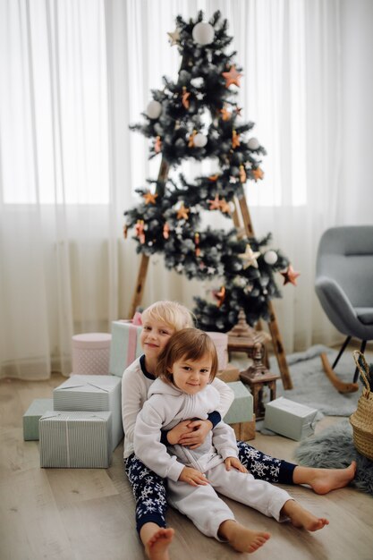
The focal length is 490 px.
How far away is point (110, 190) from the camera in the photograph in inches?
117

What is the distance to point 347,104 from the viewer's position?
362cm

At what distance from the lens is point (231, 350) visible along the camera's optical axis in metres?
2.50

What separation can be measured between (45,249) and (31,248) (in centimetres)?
10

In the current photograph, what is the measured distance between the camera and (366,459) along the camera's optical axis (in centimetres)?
176

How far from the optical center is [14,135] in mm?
2750

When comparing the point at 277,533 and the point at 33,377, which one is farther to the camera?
the point at 33,377

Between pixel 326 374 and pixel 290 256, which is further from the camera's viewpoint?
pixel 290 256

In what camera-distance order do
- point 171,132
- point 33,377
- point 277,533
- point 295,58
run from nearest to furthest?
point 277,533 < point 171,132 < point 33,377 < point 295,58

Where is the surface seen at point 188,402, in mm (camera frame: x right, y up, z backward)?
(6, -402, -1613)

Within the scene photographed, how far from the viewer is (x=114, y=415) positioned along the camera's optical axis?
1921mm

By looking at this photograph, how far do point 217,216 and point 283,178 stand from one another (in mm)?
559

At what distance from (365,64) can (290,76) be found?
0.63 m

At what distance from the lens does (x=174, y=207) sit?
275 cm

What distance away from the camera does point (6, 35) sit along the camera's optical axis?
8.75ft

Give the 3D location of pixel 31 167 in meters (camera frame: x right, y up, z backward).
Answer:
(-0.88, 0.64, -2.79)

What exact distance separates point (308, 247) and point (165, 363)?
88.5 inches

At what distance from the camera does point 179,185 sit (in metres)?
3.17

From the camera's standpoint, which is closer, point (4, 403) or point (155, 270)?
point (4, 403)

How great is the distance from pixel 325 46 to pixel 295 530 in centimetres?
321

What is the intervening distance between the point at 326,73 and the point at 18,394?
9.67ft

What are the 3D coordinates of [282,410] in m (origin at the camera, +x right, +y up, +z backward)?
(0.41, -0.56, -2.09)

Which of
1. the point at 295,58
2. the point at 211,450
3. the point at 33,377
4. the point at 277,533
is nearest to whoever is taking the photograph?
the point at 277,533
